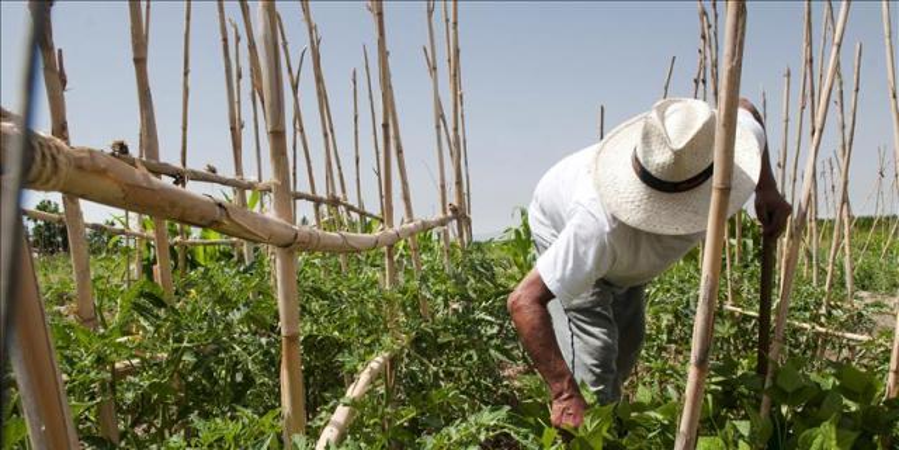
Query: What's the z-distance of the gray trousers from the camera in feet? Digits only.
Result: 7.8
Query: Let me know the depth of the hat brim. Give it in feet. Digits only.
Result: 6.6
Query: What's the camera depth reading for the straw hat in feet? Digits only.
Result: 6.4
